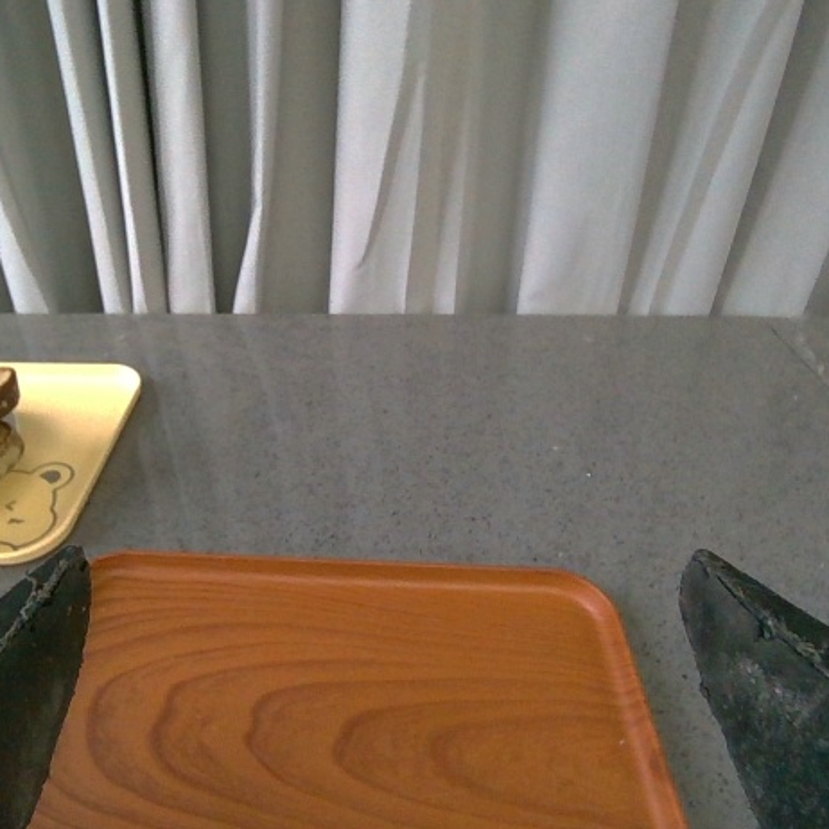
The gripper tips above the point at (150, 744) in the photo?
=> yes
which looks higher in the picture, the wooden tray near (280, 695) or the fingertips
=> the fingertips
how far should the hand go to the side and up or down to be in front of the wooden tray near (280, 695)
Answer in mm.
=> left by 31, then down by 227
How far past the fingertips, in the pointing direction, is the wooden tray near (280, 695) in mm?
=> 156
